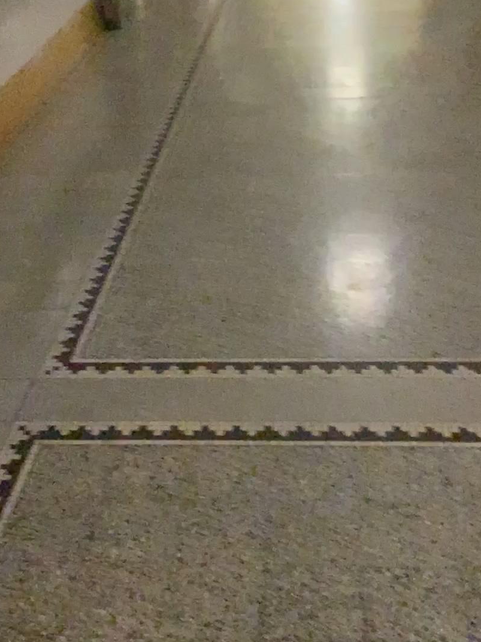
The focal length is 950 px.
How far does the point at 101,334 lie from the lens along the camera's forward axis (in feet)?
9.47

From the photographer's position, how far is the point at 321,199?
3.67m

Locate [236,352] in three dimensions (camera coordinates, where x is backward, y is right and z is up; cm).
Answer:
(-276, -1, -9)

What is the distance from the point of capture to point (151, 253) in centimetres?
335

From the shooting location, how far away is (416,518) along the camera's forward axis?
2.13m

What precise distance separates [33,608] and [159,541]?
0.31 m

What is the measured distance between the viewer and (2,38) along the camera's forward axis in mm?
4638

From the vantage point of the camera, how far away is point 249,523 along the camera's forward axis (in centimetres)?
215

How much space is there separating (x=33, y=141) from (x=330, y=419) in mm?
2536

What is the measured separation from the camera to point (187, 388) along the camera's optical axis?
2.62 meters

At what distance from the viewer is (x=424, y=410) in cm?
246

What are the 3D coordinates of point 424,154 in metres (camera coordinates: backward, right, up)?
(-4.00, 0.78, 0.70)

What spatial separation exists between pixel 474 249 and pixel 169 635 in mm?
1874

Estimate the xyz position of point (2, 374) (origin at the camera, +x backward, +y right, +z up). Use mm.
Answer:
(-2719, -679, -154)

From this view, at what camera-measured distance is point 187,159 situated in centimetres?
412
